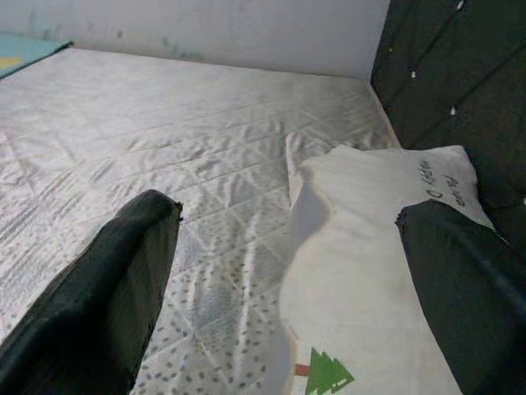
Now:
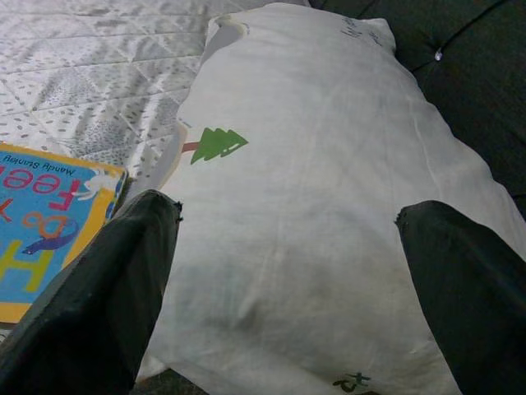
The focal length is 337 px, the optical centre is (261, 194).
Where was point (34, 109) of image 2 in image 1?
hidden
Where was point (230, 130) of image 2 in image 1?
[336, 359]
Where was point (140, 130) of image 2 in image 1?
[243, 288]
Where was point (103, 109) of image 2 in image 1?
[212, 269]
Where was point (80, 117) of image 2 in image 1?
[195, 283]
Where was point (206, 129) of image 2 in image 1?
[313, 350]
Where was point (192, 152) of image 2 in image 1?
[305, 379]
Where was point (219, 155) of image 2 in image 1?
[329, 391]
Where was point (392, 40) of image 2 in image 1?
[472, 172]
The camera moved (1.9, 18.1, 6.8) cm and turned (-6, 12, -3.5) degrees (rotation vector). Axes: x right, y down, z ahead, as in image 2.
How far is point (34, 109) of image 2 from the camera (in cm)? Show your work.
Same point in image 1: hidden, so can't triangulate
Depth ≈ 43.9 cm
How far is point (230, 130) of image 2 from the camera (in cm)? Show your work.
Same point in image 1: (336, 359)
Lens distortion: small
Without the rotation = (336, 359) rotated by (6, -12, 3.5) degrees = (254, 316)
Parallax in y = 316 - 130 = 186 px
Pixels from centre = 316 - 194 = 122 px
Depth = (focal length · move down - pixels from centre · move ahead) / parallax = (337 · 18.1 - 122 · 6.8) / 186 = (6099.7 - 829.6) / 186 = 5270.1 / 186 = 28.3 cm
